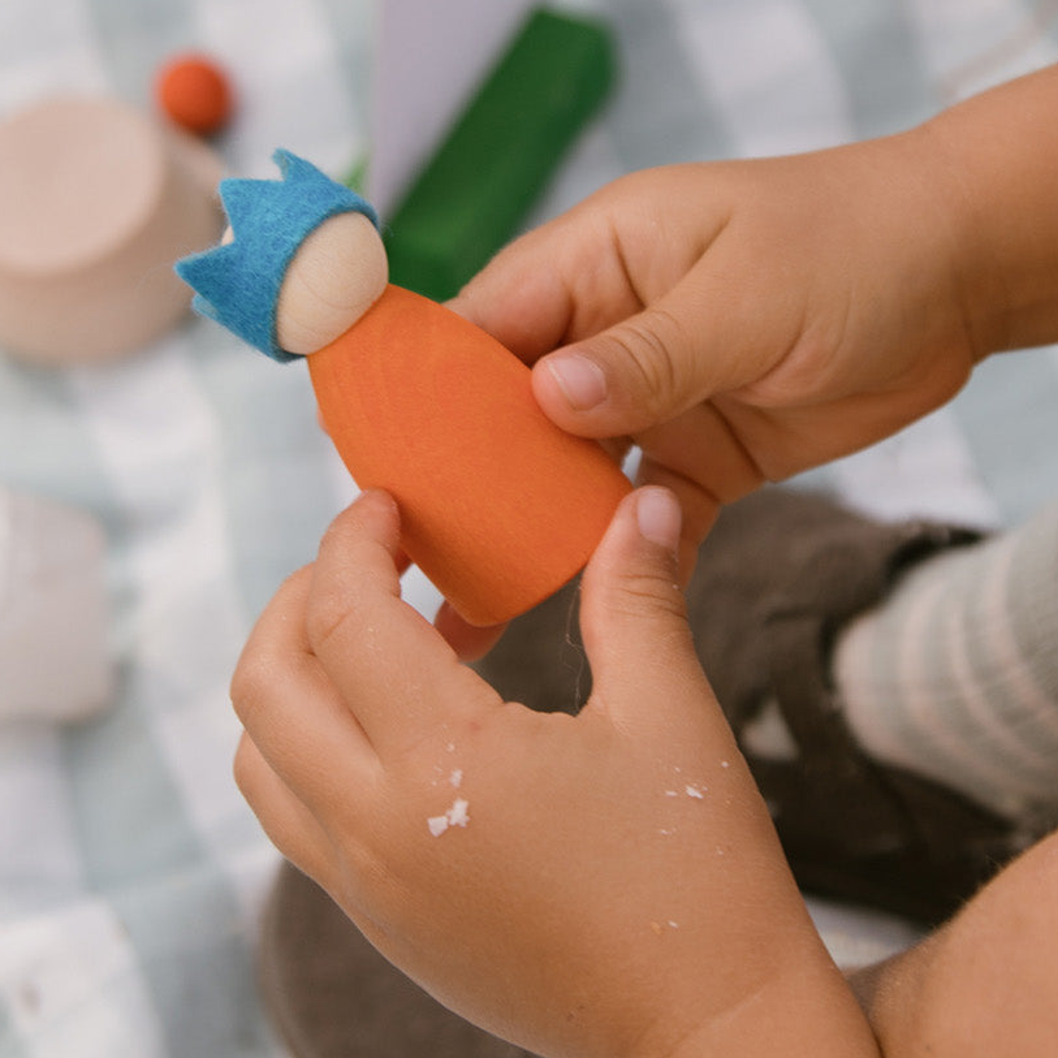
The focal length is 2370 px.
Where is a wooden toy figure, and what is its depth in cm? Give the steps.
Pixel: (409, 394)
Opposite edges: (225, 180), (569, 578)
Span in pixels = sqrt((569 - 225)^2 + (578 - 180)^2) = 526 px
Real span ≈ 6.5 cm
Distance from the camera = focal length * real span / span in pixels = 2370 * 6.5 / 526 = 29.3 cm
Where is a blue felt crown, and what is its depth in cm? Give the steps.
Pixel: (264, 246)
Opposite edges: (217, 320), (314, 165)
Span in pixels = sqrt((314 - 217)^2 + (320 - 165)^2) = 183 px
Real span ≈ 2.2 cm
Distance from the camera = focal length * real span / span in pixels = 2370 * 2.2 / 183 = 28.5 cm
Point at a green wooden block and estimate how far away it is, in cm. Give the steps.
Pixel: (499, 154)
Opposite edges: (407, 285), (592, 21)
Span in pixels = sqrt((592 - 407)^2 + (285 - 21)^2) = 322 px
Real span ≈ 6.2 cm
Distance from the camera = focal length * real span / span in pixels = 2370 * 6.2 / 322 = 45.6 cm
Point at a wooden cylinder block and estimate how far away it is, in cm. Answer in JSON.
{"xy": [80, 228], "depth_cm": 43.7}
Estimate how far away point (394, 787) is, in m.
0.28
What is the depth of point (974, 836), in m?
0.37
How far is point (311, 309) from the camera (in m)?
0.28
